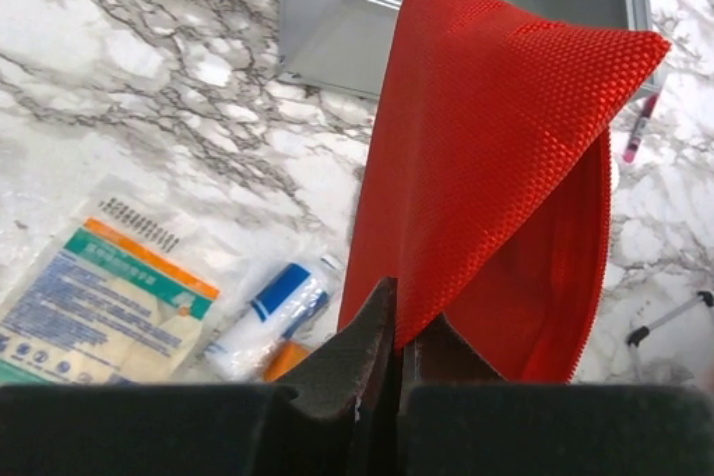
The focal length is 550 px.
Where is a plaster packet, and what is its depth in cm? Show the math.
Position in the image: (109, 307)
Opposite edges: (39, 258), (177, 366)
Size in the image = sqrt((177 - 39)^2 + (366 - 258)^2) = 175 px
Actual size ≈ 9.0 cm
Depth = focal length * actual size / size in the image = 550 * 9.0 / 175 = 28.3 cm
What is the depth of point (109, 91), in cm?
31.4
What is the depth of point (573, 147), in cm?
9.0
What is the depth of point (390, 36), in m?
0.317
